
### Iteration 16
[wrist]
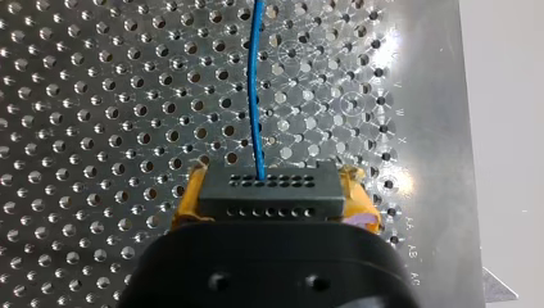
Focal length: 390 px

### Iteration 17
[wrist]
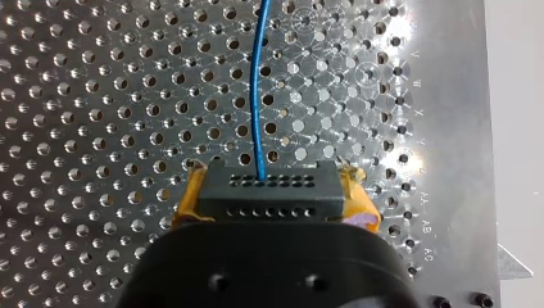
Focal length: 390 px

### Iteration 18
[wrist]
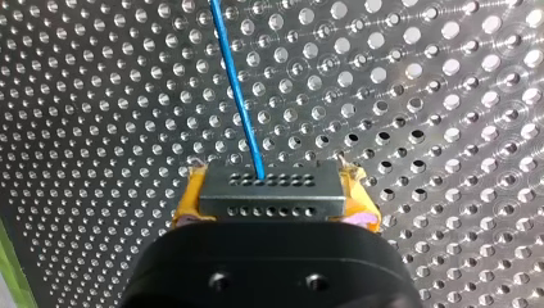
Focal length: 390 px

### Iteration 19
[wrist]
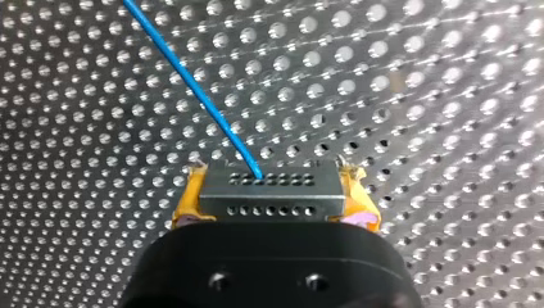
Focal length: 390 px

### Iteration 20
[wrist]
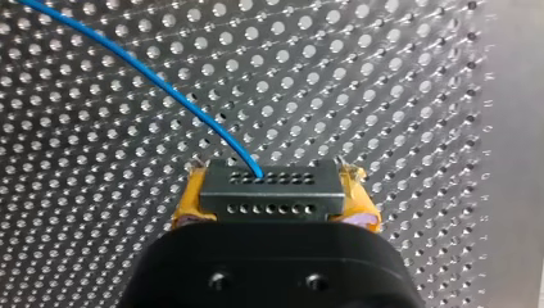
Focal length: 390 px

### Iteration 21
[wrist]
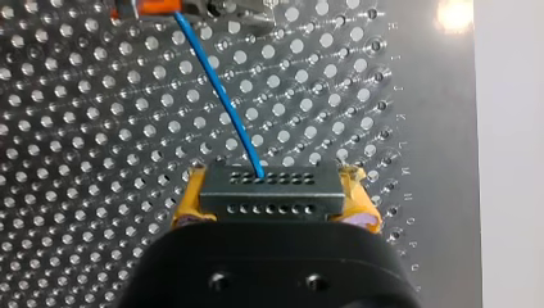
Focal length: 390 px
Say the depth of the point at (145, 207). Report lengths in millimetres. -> 321 mm
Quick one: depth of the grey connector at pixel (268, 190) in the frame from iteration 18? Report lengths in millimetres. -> 111 mm
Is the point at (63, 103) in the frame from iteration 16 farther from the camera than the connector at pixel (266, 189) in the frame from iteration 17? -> yes
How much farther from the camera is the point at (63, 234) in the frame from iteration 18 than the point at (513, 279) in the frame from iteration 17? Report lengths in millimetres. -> 96 mm
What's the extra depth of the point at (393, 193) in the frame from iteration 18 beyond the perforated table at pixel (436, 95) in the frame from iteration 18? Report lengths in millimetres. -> 34 mm
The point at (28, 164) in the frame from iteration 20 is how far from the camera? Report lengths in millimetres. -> 366 mm
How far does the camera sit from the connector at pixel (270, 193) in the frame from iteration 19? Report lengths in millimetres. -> 112 mm
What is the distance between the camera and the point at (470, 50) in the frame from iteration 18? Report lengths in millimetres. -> 212 mm
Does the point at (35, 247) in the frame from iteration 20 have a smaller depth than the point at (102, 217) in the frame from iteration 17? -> no
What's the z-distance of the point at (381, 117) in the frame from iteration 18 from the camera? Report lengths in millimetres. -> 241 mm
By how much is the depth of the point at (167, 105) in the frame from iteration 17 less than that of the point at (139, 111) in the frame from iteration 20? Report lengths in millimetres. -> 48 mm
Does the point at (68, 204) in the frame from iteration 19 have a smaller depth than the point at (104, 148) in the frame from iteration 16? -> no
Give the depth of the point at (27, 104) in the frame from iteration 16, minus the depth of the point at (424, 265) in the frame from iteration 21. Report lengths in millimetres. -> -47 mm
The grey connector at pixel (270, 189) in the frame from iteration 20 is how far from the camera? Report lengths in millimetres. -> 114 mm
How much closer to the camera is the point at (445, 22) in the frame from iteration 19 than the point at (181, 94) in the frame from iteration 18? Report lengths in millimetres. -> 76 mm
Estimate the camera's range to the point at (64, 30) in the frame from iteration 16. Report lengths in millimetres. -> 286 mm
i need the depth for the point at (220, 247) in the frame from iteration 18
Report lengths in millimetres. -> 81 mm
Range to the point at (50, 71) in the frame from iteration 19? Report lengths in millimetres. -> 312 mm
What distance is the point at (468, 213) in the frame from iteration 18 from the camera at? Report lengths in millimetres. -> 249 mm
